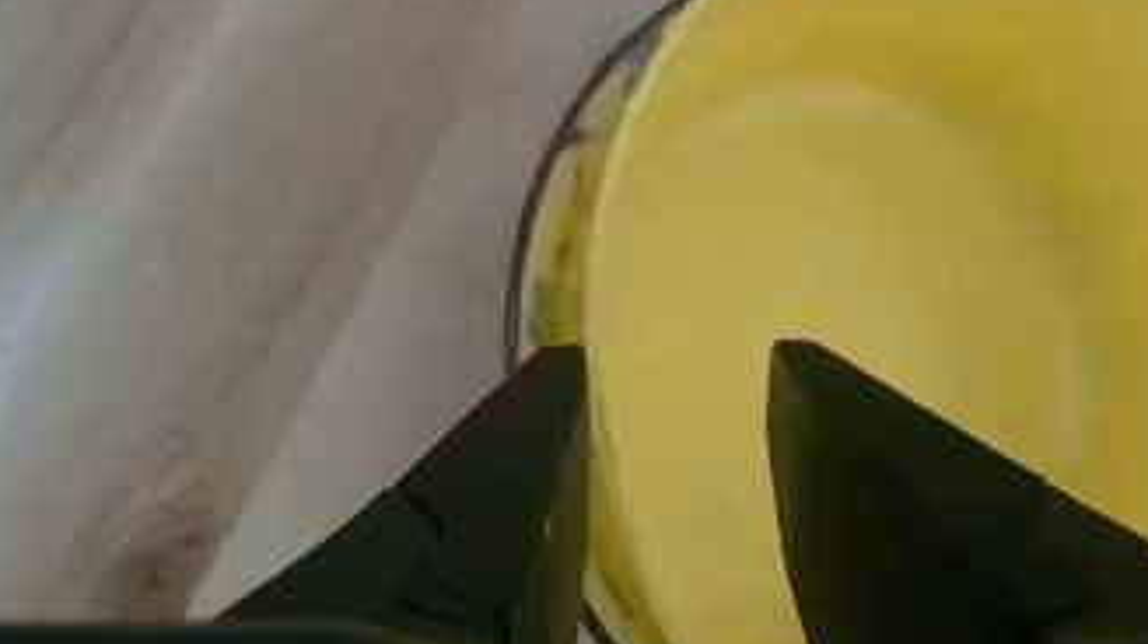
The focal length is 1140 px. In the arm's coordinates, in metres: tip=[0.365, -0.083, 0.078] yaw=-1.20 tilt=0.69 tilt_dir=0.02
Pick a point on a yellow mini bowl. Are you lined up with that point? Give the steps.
Yellow mini bowl: pixel (971, 173)
Where the gripper would land, going straight down: (504, 465)
Gap right in the image ≈ 0.068 m
Gap up in the image ≈ 0.044 m
Image right, in the arm's axes = (cos(yaw), sin(yaw)) = (cos(-1.20), sin(-1.20)) = (0.362, -0.932)
Image up, in the arm's axes = (-sin(yaw), cos(yaw)) = (0.932, 0.362)
Move = gap right * image right + gap up * image up = 0.068 * (0.362, -0.932) + 0.044 * (0.932, 0.362) = (0.066, -0.047) m
Target = tip + move = (0.365, -0.083) + (0.066, -0.047) = (0.431, -0.130) m
Distance to move = sqrt(0.066^2 + (-0.047)^2) = 0.081 m
Lined up (within 0.02 m)? 0.081 >= 0.02, so no
